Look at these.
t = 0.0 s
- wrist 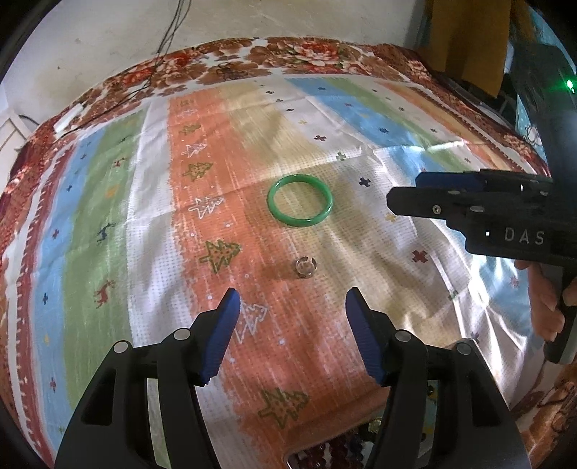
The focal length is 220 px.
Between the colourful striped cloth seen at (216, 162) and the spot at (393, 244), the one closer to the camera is the spot at (393, 244).
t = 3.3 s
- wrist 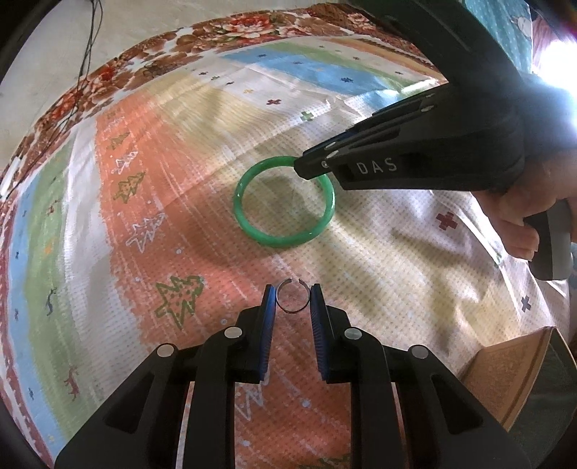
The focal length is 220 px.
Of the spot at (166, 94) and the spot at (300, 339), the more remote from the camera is the spot at (166, 94).
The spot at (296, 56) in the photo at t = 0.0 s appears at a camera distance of 60.5 cm.
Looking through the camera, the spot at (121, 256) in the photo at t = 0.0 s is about 18.9 cm away.
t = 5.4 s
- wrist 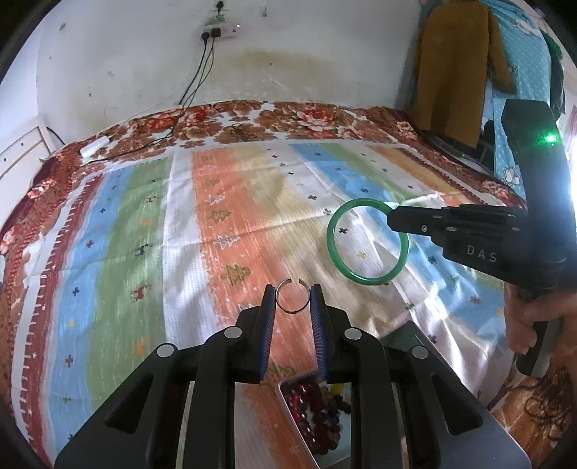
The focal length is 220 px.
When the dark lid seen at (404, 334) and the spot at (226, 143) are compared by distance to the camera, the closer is the dark lid seen at (404, 334).
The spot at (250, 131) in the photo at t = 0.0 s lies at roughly 32.3 cm from the camera.
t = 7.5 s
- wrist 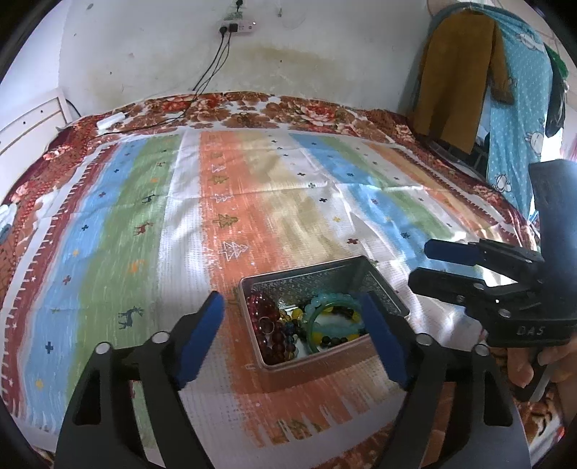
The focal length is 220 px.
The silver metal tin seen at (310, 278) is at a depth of 22.4 cm.
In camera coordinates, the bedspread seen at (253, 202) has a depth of 39.2 cm.
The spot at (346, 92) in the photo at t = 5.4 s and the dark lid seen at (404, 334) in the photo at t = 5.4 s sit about 121.1 cm from each other.
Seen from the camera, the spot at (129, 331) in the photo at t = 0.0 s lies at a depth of 14.7 cm.
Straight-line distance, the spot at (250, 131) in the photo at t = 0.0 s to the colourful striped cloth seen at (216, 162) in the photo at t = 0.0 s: 8.9 cm.
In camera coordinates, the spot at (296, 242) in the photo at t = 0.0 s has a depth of 21.8 cm.
